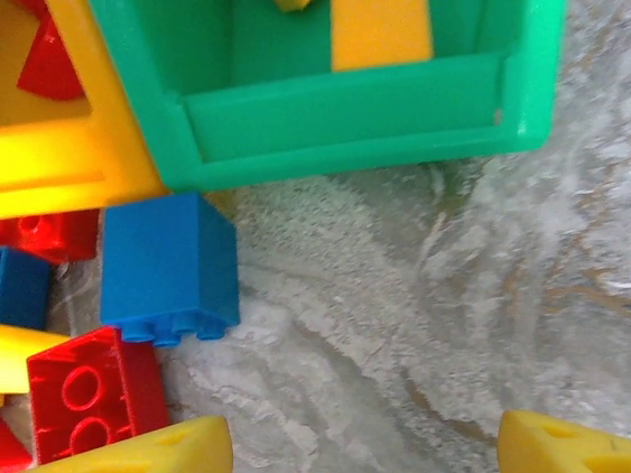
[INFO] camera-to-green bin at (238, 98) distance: 12.6 cm
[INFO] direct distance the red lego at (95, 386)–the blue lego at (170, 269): 4.7 cm
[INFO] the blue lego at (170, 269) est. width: 4.2 cm
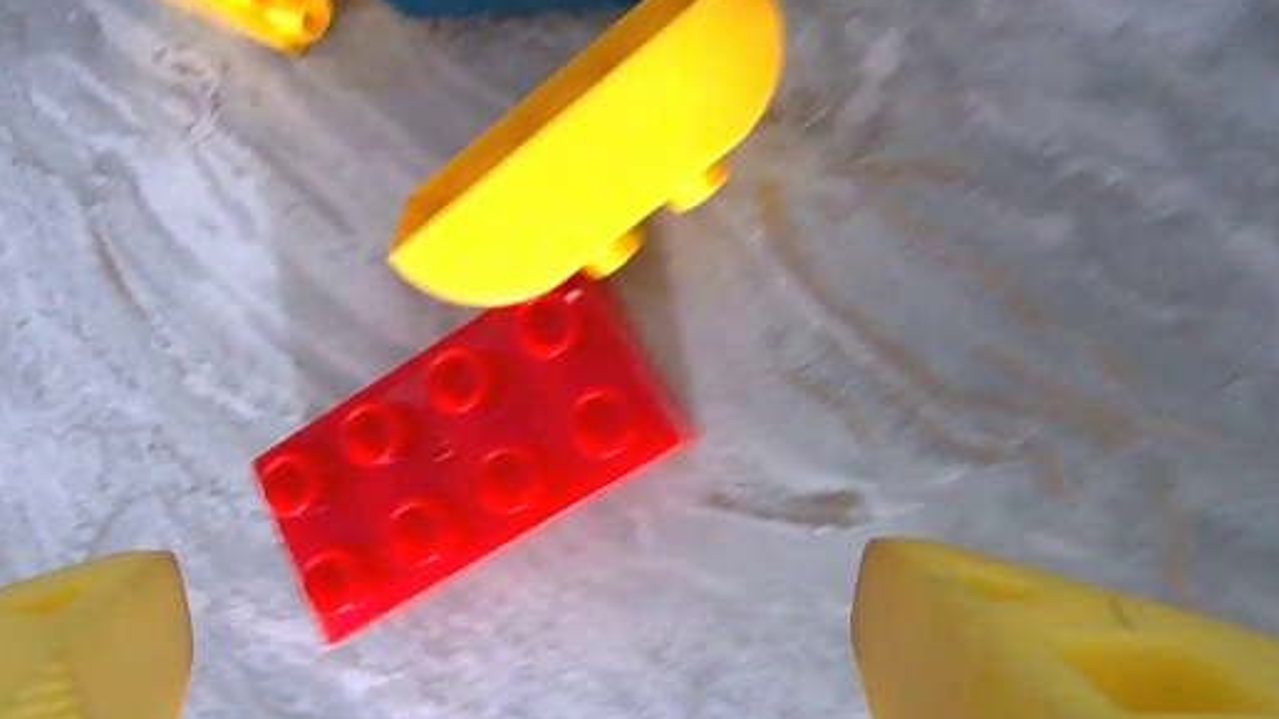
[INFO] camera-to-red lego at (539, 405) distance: 14.1 cm
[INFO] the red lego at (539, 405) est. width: 3.1 cm
